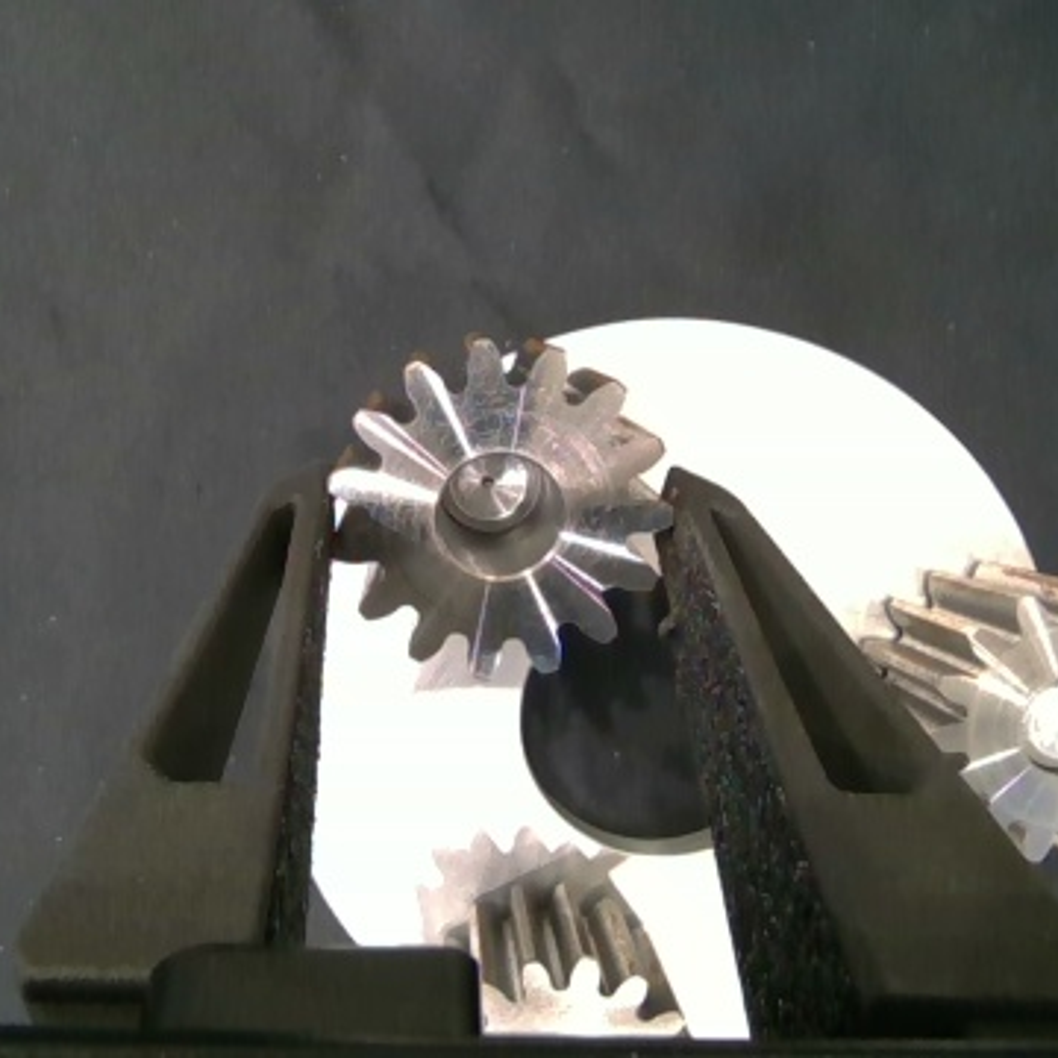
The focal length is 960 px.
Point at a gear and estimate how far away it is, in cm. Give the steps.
Location: (509, 501)
Edges: (467, 356), (549, 669)
Apparent span = √((549 - 467)² + (669 - 356)²) = 324 px
Actual span ≈ 3.7 cm
Distance from the camera = focal length × actual span / apparent span = 960 × 3.7 / 324 = 11.0 cm
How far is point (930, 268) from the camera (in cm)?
16.7
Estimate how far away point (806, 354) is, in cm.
16.0
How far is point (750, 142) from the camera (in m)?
0.165
